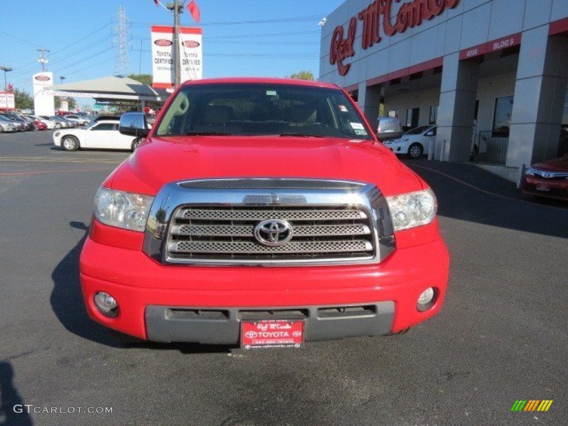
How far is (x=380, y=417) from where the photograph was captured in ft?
7.71

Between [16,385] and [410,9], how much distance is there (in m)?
19.8

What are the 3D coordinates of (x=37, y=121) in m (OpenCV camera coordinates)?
(-27.11, -10.12, 48.41)

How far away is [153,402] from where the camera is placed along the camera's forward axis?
8.00 ft

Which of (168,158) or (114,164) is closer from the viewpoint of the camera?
(168,158)

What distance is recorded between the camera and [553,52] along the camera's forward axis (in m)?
11.8

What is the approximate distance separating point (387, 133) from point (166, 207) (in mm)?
2583

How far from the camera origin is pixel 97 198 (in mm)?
2586

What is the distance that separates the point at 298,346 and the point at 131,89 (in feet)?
108

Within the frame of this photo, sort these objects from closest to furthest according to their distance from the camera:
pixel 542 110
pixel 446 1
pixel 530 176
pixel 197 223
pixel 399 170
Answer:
pixel 197 223, pixel 399 170, pixel 530 176, pixel 542 110, pixel 446 1

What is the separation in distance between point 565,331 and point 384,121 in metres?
2.34

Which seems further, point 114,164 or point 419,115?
point 419,115

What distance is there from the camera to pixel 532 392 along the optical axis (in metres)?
2.57

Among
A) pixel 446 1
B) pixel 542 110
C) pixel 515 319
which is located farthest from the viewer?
pixel 446 1

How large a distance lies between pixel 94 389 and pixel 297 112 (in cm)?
262

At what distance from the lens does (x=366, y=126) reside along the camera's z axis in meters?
3.90

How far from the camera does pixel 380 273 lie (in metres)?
2.34

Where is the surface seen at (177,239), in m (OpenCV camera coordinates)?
(-0.57, 0.14, 2.34)

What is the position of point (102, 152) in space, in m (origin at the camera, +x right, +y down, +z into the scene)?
(-9.29, -3.11, 22.45)

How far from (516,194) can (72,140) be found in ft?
65.9

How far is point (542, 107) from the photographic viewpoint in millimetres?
12094

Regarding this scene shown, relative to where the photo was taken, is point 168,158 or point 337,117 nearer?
point 168,158

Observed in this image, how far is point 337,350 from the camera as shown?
301 cm
